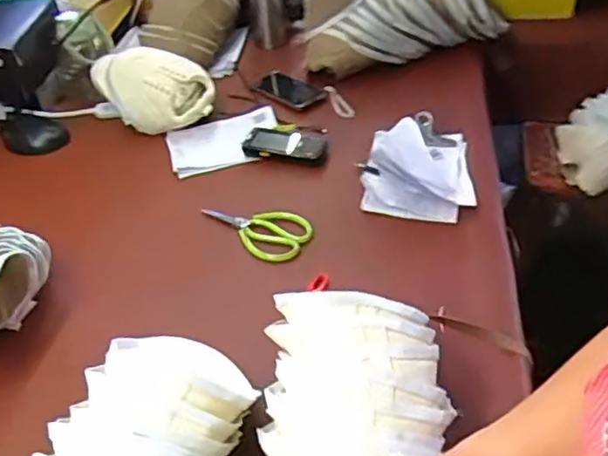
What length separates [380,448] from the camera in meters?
0.553

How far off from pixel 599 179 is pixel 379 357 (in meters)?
0.798

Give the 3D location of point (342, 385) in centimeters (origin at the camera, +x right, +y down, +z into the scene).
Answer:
(3.5, 14.6, 58.4)

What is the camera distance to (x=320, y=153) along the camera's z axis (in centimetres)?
109.4

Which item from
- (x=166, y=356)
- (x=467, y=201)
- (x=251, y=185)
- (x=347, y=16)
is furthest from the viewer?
(x=347, y=16)

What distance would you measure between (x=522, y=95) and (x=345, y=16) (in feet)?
1.442

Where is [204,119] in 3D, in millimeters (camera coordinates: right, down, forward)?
(-190, -207, 1187)

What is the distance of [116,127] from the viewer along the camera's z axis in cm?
119.4

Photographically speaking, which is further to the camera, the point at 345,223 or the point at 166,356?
the point at 345,223

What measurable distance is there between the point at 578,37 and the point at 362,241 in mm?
746

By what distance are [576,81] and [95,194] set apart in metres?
1.031

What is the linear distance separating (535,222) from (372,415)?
1.053 meters

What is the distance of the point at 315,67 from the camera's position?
1.222 meters

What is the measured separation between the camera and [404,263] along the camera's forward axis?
95.7 cm

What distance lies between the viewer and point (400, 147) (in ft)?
3.369

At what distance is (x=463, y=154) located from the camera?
1.064m

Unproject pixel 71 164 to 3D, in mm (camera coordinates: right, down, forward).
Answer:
(-427, -117, 1124)

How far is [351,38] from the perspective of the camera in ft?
4.044

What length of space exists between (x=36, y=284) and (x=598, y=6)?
1.229 meters

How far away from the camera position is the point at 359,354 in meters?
0.607

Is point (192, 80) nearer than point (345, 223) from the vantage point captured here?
No

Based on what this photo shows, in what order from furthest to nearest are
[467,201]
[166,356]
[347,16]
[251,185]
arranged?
[347,16]
[251,185]
[467,201]
[166,356]

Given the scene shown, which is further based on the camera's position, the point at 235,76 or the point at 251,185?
the point at 235,76
